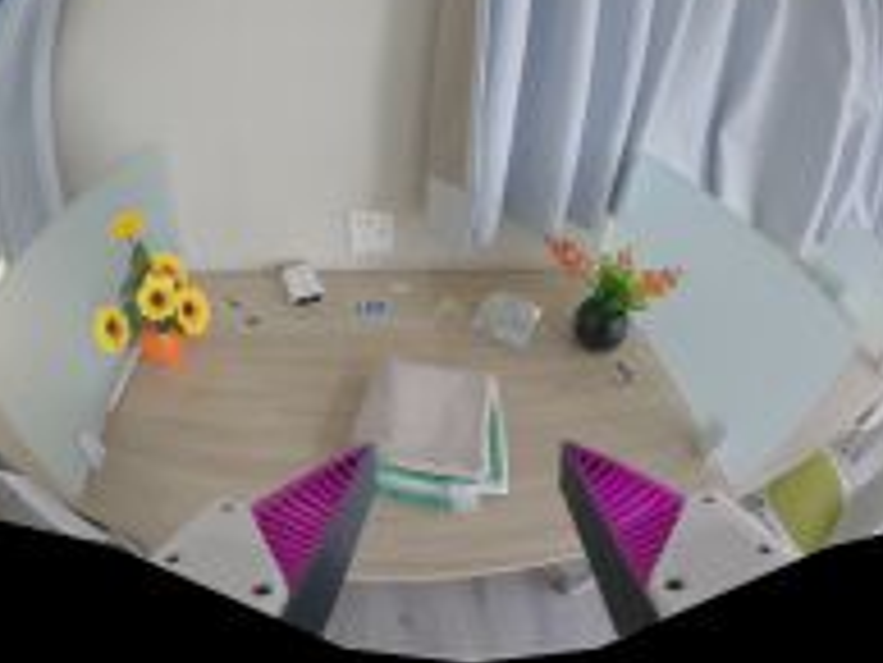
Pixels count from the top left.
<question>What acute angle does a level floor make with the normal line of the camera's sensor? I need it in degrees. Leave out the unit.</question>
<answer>42</answer>
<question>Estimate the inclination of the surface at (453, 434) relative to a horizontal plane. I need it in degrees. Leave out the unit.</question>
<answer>3</answer>
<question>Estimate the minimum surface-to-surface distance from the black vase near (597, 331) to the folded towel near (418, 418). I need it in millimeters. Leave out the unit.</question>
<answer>200</answer>
